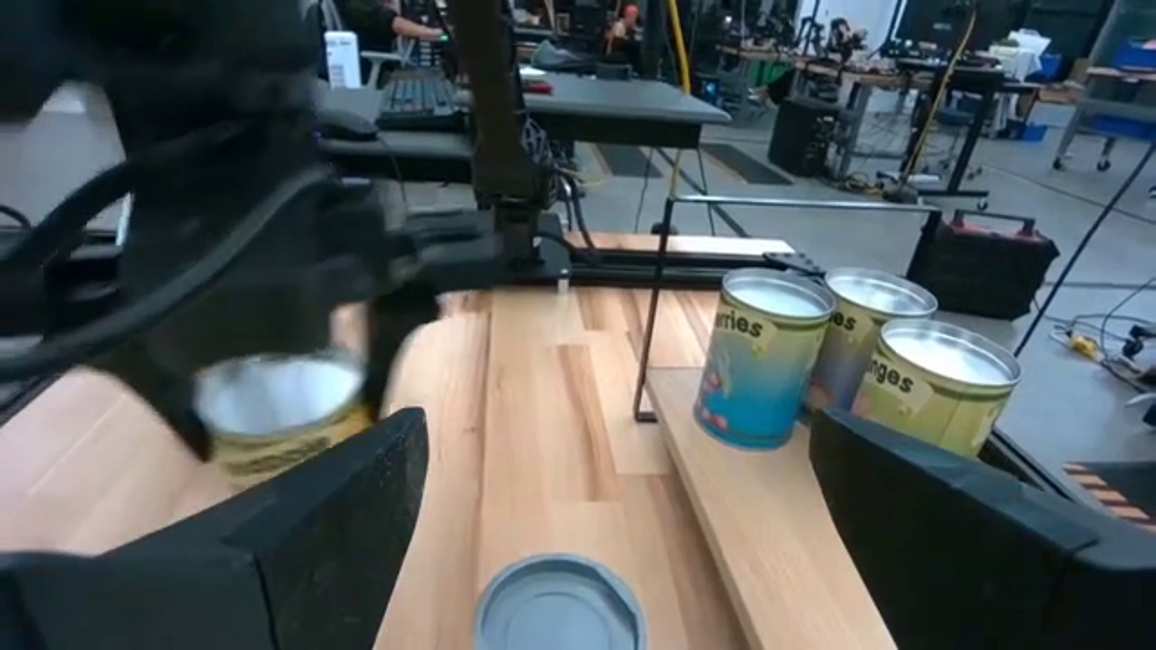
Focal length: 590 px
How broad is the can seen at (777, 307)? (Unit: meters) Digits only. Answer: 0.063
